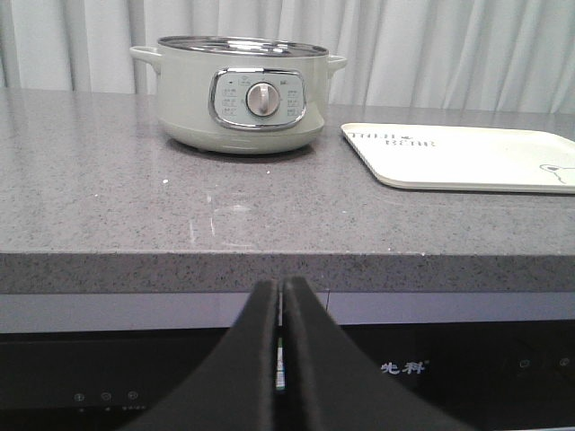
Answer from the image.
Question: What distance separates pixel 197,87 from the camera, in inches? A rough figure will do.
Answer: about 21 inches

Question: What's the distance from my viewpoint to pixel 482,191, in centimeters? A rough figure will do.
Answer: about 53 centimeters

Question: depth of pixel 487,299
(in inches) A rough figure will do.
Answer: about 17 inches

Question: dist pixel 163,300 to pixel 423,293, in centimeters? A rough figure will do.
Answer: about 24 centimeters

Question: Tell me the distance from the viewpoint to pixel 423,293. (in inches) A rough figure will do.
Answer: about 16 inches

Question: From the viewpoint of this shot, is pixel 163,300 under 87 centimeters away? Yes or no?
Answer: yes

